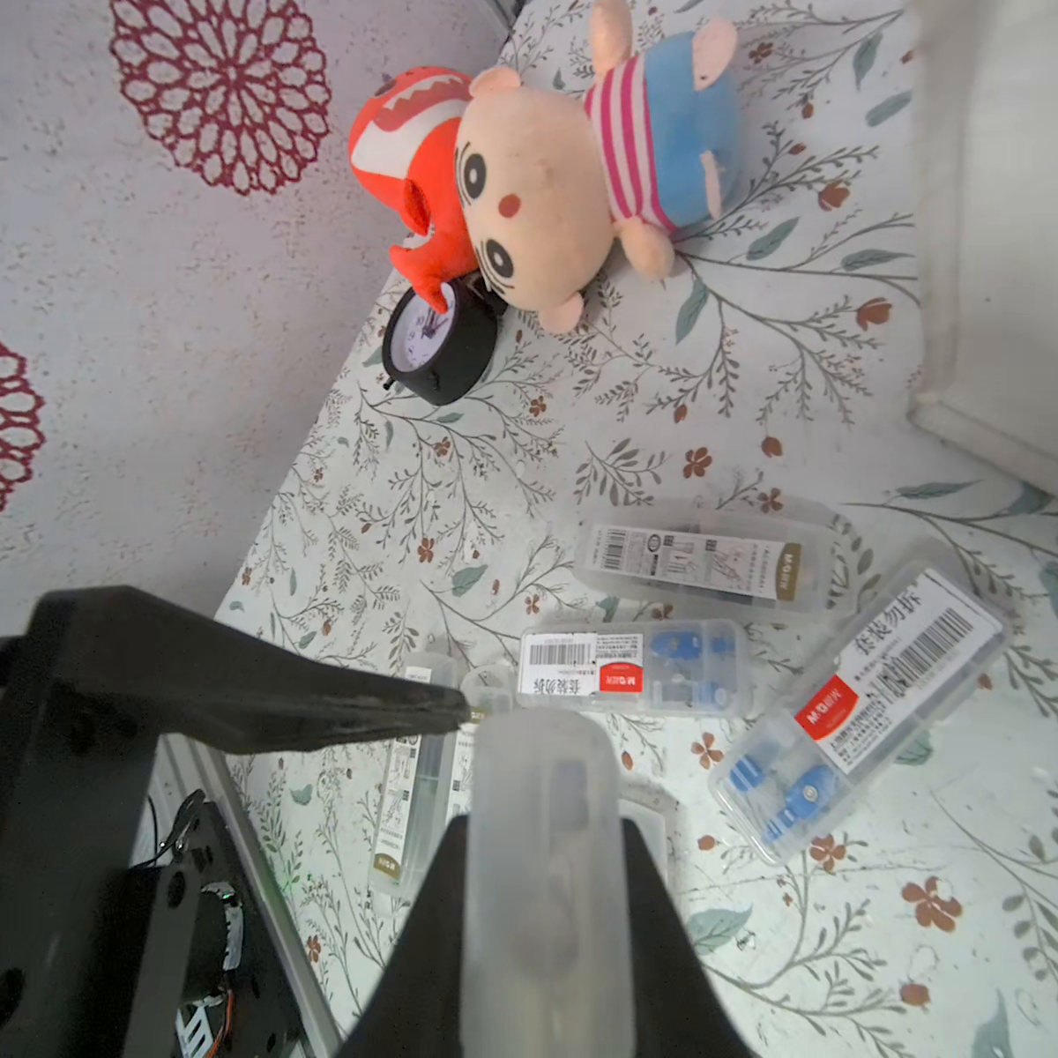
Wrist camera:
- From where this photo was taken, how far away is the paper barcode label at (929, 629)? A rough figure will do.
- Looks like 22 cm.
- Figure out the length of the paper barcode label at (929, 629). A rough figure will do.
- It's about 8 cm long.
